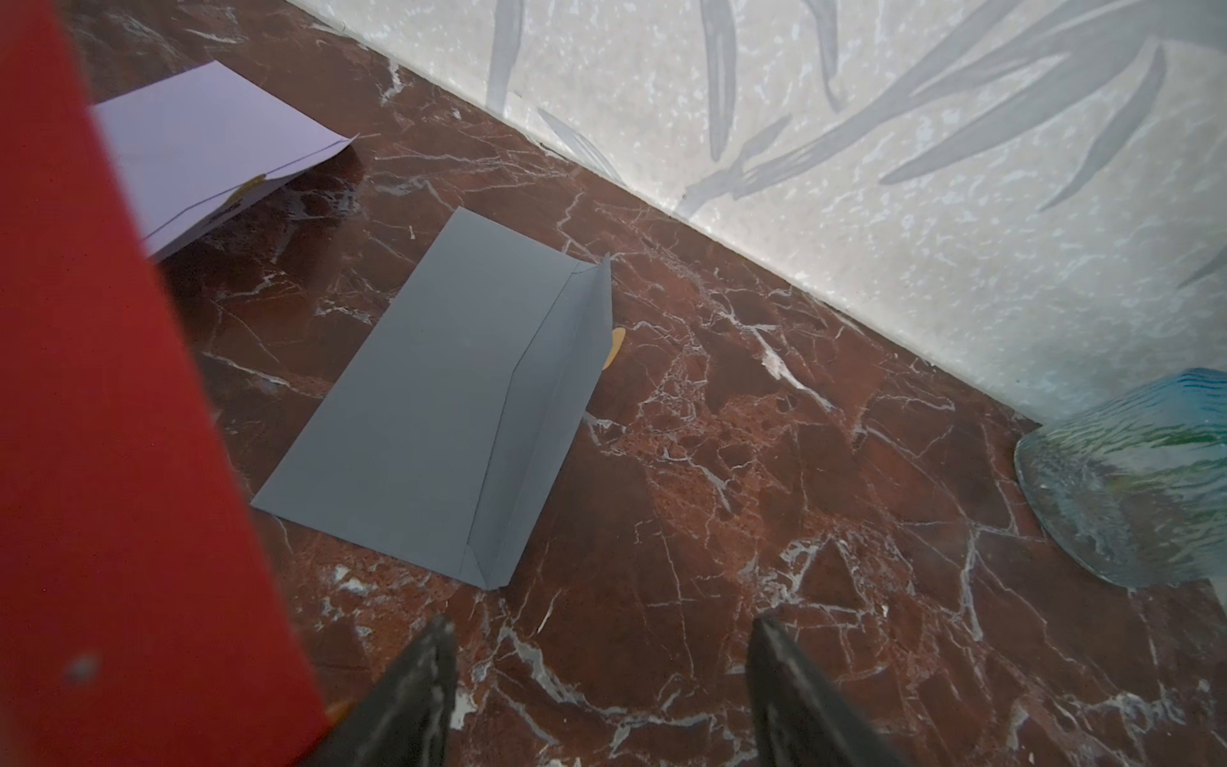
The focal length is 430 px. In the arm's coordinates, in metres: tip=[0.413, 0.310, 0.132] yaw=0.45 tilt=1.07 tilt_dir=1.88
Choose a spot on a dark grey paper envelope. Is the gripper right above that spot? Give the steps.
Dark grey paper envelope: at (419, 467)
Spot straight below the gripper: (531, 664)
Error right in the image ≈ -0.066 m
Error up in the image ≈ 0.079 m
Image right, in the arm's axes = (cos(yaw), sin(yaw)) = (cos(0.45), sin(0.45)) = (0.900, 0.435)
Image up, in the arm's axes = (-sin(yaw), cos(yaw)) = (-0.435, 0.900)
Move = error right · image right + error up · image up = -0.066 · (0.900, 0.435) + 0.079 · (-0.435, 0.900) = (-0.094, 0.042) m
Goal = tip + move = (0.413, 0.310) + (-0.094, 0.042) = (0.319, 0.352) m
Distance to move = √((-0.094)² + 0.042²) = 0.103 m
Lined up (within 0.02 m)? 0.103 ≥ 0.02, so no
